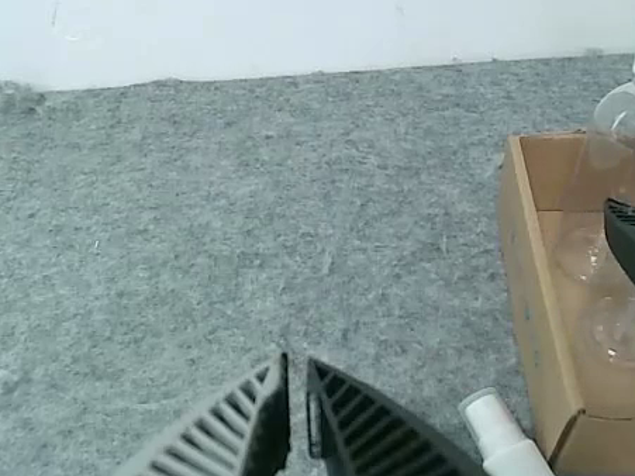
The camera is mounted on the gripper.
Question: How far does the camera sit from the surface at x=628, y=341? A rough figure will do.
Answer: 30 cm.

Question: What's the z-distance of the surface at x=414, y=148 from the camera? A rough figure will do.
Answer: 42 cm.

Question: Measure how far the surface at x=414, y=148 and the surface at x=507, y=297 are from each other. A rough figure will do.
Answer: 14 cm.

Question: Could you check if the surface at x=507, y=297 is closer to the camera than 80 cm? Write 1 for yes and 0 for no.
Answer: 1

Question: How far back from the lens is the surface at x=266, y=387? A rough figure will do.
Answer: 12 cm.

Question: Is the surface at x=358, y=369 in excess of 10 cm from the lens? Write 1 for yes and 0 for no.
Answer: 1

